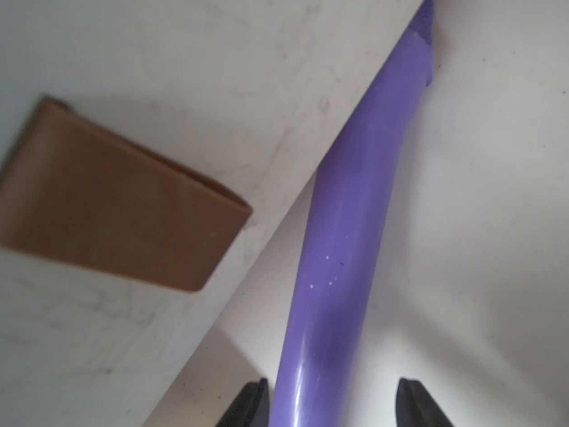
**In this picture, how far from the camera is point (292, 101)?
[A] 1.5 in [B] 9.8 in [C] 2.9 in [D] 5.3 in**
[C]

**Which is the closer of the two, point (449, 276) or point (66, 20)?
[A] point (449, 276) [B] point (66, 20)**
[B]

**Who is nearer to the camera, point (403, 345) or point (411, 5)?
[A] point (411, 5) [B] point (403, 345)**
[A]

